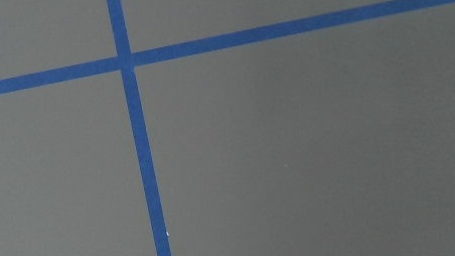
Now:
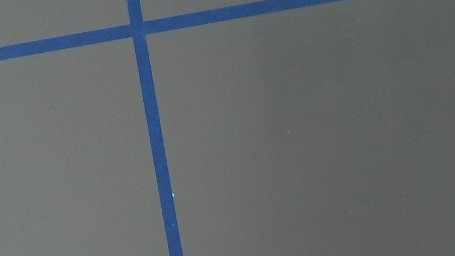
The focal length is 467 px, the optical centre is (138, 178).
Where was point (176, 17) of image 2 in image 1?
[166, 47]
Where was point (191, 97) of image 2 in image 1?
[184, 131]
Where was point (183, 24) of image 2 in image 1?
[173, 55]
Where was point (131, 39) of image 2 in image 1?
[119, 72]
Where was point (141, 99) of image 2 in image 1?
[131, 134]
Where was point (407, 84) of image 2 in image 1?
[409, 111]
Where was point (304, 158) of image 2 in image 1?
[303, 192]
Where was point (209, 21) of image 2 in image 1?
[200, 51]
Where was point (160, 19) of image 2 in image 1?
[149, 50]
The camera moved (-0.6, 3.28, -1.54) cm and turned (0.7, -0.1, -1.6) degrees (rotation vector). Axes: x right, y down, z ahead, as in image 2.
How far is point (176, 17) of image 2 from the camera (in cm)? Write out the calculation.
Match in image 1: (166, 47)
Lens distortion: small
Corrected for the turn = (166, 47) rotated by (-0.7, 0.1, 1.6) degrees = (170, 54)
Shift in y = 54 − 17 = 37 px
Pixels from centre = 54 − 178 = -124 px
Depth = (focal length × move down − pixels from centre × move ahead) / shift = (467 × 3.28 − (-124) × (-1.54)) / 37 = (1531.76 − 190.96) / 37 = 1340.8 / 37 = 36.2 cm
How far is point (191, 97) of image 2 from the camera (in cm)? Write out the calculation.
Match in image 1: (184, 131)
Lens distortion: small
Corrected for the turn = (184, 131) rotated by (-0.7, 0.1, 1.6) degrees = (186, 138)
Shift in y = 138 − 97 = 41 px
Pixels from centre = 138 − 178 = -40 px
Depth = (focal length × move down − pixels from centre × move ahead) / shift = (467 × 3.28 − (-40) × (-1.54)) / 41 = (1531.76 − 61.6) / 41 = 1470.16 / 41 = 35.9 cm
